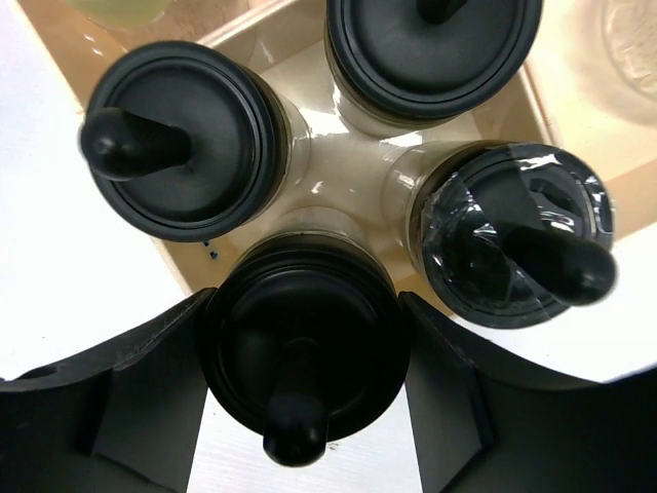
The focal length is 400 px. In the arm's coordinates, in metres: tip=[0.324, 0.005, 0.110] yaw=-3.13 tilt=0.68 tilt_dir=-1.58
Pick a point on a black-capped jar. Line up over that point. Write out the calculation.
Black-capped jar: pixel (298, 354)
Spot straight below the gripper: (309, 298)
Offset right in the picture ≈ -0.001 m
Offset up in the picture ≈ -0.001 m
Picture right, in the arm's axes = (cos(yaw), sin(yaw)) = (cos(-3.13), sin(-3.13)) = (-1.000, -0.012)
Picture up, in the arm's axes = (-sin(yaw), cos(yaw)) = (0.012, -1.000)
Move = offset right × picture right + offset up × picture up = -0.001 × (-1.000, -0.012) + (-0.001) × (0.012, -1.000) = (0.001, 0.001) m
Goal = tip + move = (0.324, 0.005) + (0.001, 0.001) = (0.325, 0.006) m
Length of the move = √(0.001² + 0.001²) = 0.001 m
Lined up to begin with (within 0.02 m)? 0.001 < 0.02, so yes
